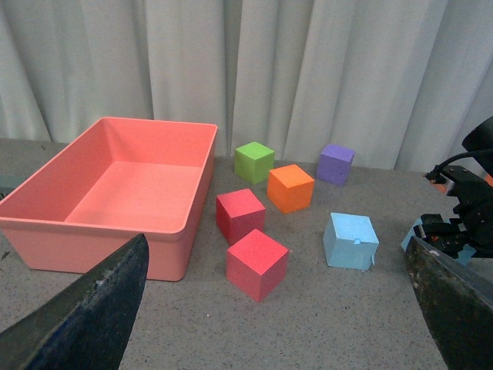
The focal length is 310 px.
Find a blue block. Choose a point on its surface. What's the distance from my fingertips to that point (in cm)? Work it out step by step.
Where the fingertips would meet: pixel (277, 245), depth ~ 10.2 cm
Blue block: pixel (350, 237), depth ~ 43.3 cm
Ahead = object depth - fingertip depth = 43.3 - 10.2 = 33.1 cm
Right of the fingertips ~ 13.7 cm
Down from the fingertips ~ 4.9 cm
Distance = sqrt(ahead**2 + right**2 + down**2) = sqrt(33.1**2 + 13.7**2 + 4.9**2) = 36.2 cm
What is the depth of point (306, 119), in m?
0.674
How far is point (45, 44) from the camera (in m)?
0.647
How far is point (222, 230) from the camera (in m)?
0.503
